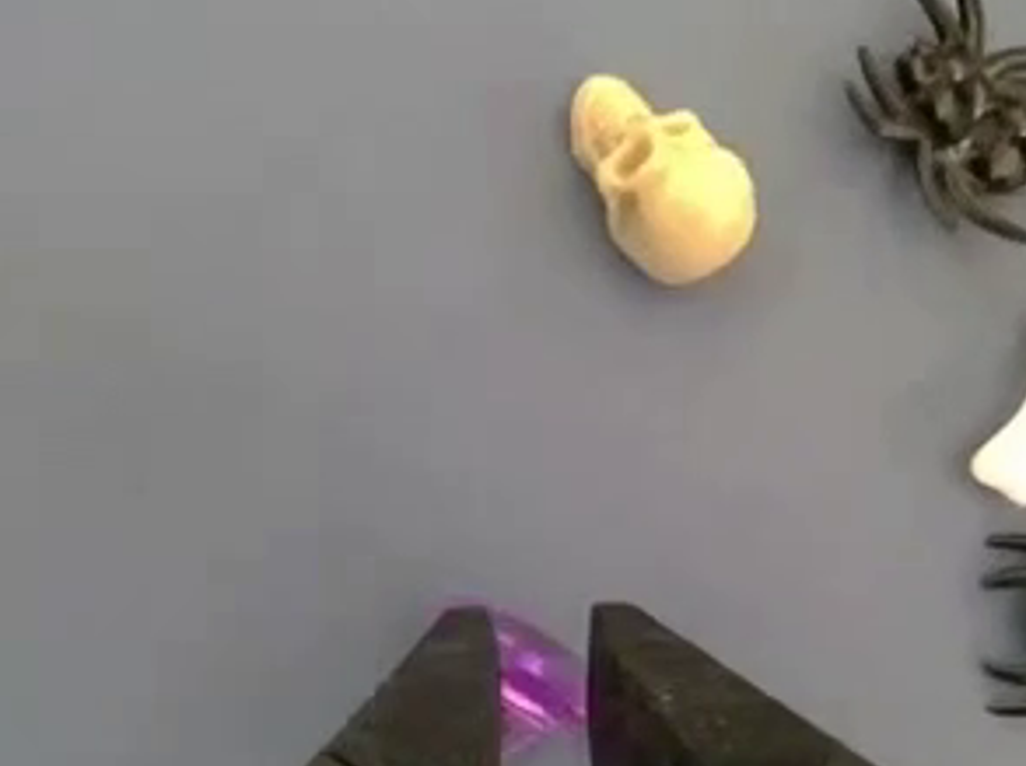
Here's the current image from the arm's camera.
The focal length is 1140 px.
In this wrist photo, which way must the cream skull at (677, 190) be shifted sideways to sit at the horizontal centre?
left
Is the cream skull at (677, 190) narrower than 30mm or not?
yep
